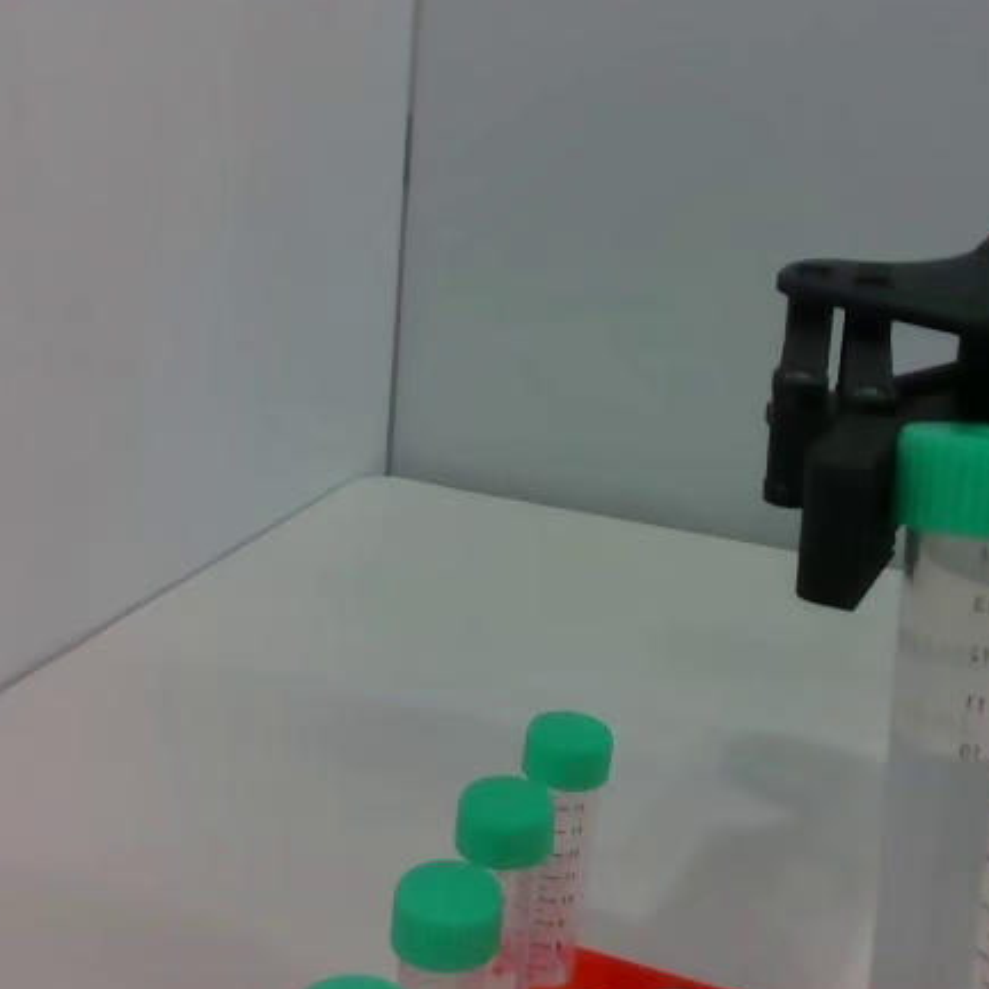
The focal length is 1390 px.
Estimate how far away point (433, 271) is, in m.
0.857
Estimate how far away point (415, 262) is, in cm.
85.8
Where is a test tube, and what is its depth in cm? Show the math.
Position in the image: (449, 900)
Opposite edges: (399, 958), (491, 958)
Apparent size = 491 - 399 = 92 px
True size ≈ 1.7 cm
Distance from the camera = focal length × true size / apparent size = 1390 × 1.7 / 92 = 25.7 cm
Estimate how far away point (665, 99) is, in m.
0.793
